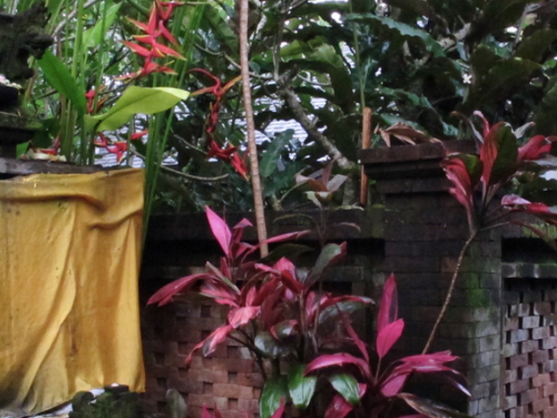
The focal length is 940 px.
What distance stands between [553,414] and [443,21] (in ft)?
6.84

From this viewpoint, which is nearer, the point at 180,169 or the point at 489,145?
the point at 489,145

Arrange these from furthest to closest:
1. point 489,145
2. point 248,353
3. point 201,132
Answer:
point 201,132
point 248,353
point 489,145

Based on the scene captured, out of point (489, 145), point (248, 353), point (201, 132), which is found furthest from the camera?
point (201, 132)

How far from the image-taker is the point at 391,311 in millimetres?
3413

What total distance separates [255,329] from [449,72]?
1984mm

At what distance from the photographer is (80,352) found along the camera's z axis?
12.5 ft

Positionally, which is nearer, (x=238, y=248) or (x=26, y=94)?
(x=238, y=248)

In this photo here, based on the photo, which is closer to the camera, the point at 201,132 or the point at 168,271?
the point at 168,271

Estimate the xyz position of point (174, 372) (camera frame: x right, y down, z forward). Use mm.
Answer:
(-463, 729, 4217)

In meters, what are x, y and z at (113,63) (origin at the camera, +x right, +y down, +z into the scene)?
(-0.93, -0.82, 5.42)

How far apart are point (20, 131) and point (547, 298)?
2.47m

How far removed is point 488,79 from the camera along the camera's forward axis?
14.6 ft

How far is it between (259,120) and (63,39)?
1.16 m

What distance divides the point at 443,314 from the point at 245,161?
1.54m

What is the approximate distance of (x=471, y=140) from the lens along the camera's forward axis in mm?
3566

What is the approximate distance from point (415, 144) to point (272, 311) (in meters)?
0.81

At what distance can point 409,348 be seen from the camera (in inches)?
140

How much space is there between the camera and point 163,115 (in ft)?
15.5

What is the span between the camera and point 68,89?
3866 mm

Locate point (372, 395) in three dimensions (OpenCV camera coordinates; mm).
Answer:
(329, 648, 3261)

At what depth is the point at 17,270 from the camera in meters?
3.61

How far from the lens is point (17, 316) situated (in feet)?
11.8
